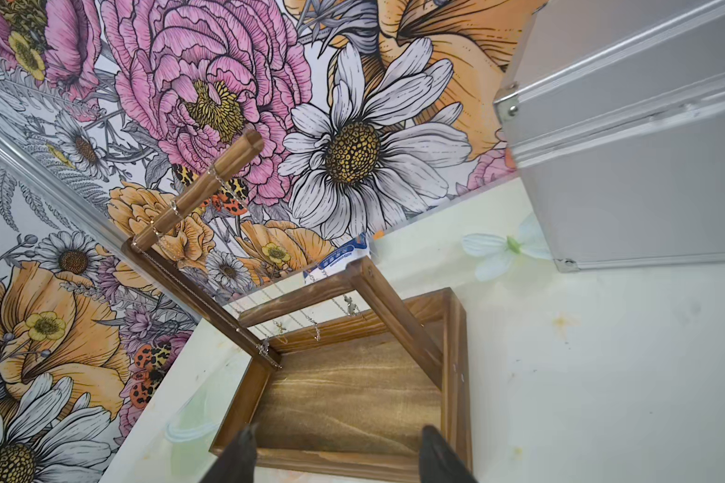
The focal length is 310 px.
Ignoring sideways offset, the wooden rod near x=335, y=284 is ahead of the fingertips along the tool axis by 12.6 cm.
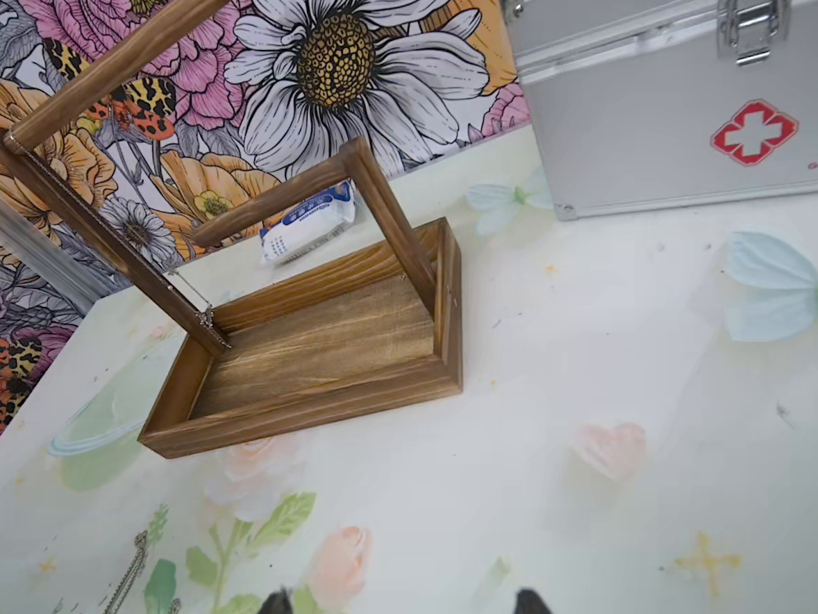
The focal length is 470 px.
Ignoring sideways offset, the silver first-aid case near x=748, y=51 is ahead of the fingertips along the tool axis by 22.8 cm.
